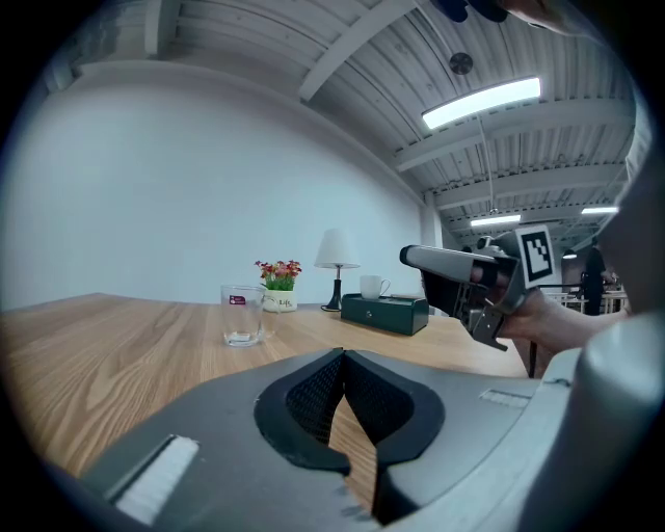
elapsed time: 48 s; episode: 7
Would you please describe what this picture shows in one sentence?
A wide-angle view from a gripper shows a wooden table with a clear glass, a pot of flowers, a white-shaded lamp and a green box with a white cup, while a person's hand holds another gripper device on the right.

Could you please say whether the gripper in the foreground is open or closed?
Closed, with its fingertips together.

Work out how far the spot at (427,208) is from the camera's viewpoint. Reply in plain English.
From the lens, the spot at (427,208) is about 3.04 m away.

From the camera's point of view, is the table lamp at pixel (337,253) or the spot at (435,187) farther away? Reply in plain English.
Checking the spot at (435,187) against the table lamp at pixel (337,253), the farther from the camera turns out to be the spot at (435,187).

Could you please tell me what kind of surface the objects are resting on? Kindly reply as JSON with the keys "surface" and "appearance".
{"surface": "table", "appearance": "light brown wood grain"}

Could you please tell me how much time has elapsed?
48 s

So how far away from us is the spot at (236,280) in this picture? Reply in plain English.
The estimated depth of the spot at (236,280) from the camera is 0.99 m.

Is the spot at (270,308) more than 0.7 m from where the picture was taken? True or false?
false

